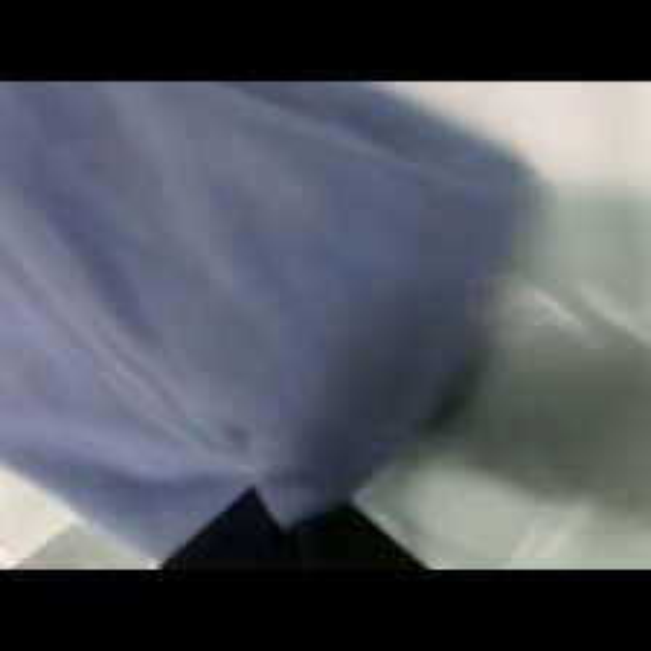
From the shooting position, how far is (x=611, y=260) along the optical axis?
11.3 centimetres

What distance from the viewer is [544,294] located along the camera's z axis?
0.124 m

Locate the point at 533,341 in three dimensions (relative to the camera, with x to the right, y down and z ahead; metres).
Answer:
(0.049, -0.004, 0.131)

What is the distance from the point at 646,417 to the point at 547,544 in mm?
44

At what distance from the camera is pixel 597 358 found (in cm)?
12.3

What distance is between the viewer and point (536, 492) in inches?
5.81

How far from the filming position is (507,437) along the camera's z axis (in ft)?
0.479

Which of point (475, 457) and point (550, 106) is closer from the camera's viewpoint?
point (550, 106)

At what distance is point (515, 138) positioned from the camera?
0.114 metres

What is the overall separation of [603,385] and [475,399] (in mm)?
28

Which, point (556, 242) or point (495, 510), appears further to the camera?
point (495, 510)

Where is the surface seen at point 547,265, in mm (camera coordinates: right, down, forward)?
(48, -17, 121)

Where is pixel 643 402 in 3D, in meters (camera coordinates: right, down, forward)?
(0.066, 0.007, 0.122)

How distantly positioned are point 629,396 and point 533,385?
0.018 m

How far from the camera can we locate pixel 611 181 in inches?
4.20

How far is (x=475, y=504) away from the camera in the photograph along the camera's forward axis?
162 mm

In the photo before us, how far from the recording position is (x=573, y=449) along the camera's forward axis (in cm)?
13.6

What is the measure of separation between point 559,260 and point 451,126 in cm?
3.1
